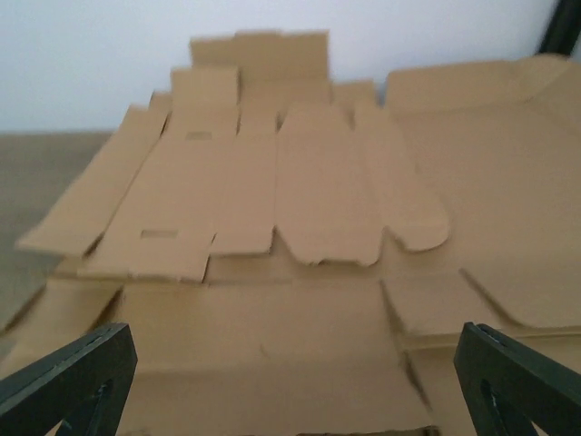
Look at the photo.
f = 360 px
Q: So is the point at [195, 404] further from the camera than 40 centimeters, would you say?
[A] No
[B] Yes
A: A
